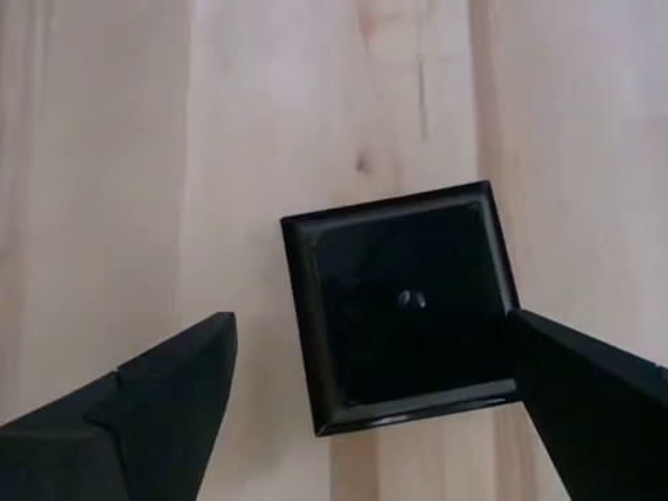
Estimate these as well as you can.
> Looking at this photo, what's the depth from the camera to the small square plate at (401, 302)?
~10.7 cm.
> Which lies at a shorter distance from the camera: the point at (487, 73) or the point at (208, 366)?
The point at (208, 366).
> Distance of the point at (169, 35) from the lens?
~13.0 cm.
